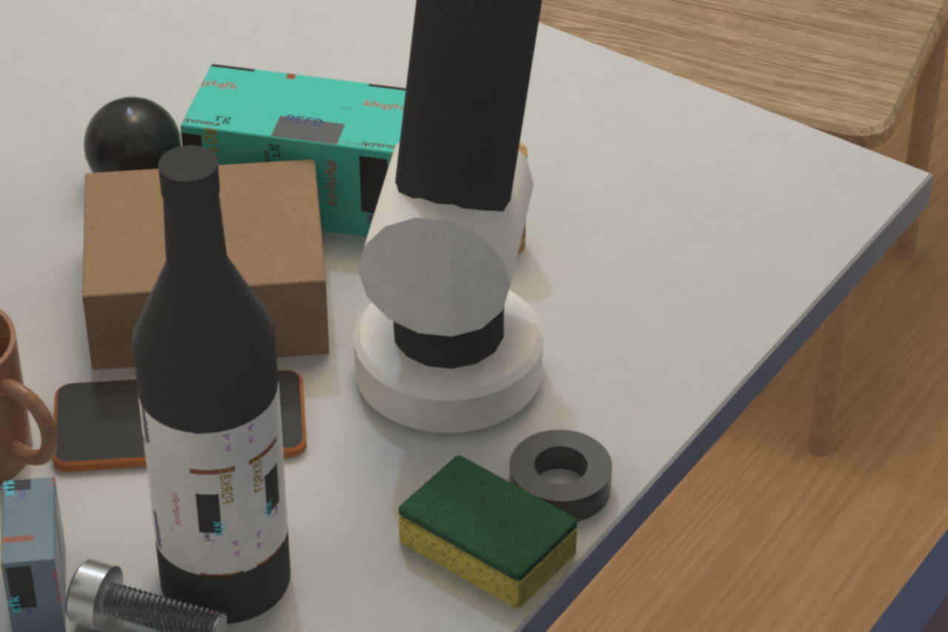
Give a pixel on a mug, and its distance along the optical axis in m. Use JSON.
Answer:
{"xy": [18, 413], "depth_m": 1.487}

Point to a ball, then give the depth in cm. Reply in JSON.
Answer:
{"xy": [129, 135], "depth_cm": 167.2}

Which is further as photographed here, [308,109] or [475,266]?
[308,109]

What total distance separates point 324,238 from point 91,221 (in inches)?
6.62

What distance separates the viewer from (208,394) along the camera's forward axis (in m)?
1.300

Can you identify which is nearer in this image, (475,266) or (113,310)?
(475,266)

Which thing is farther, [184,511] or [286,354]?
[286,354]

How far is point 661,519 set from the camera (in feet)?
8.986

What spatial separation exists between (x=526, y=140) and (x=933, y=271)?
1406 millimetres

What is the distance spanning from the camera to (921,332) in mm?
2978

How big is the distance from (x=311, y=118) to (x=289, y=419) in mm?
232

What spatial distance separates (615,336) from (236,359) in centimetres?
37.7

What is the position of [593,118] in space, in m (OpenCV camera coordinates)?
(0.086, -0.142, 1.786)

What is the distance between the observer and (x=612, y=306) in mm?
1628

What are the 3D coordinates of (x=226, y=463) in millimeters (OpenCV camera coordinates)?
(-133, 79, 1335)

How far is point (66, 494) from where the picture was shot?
1.495 m

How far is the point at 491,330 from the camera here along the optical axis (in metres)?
1.526

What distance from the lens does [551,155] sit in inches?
68.99

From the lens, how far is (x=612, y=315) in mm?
1622
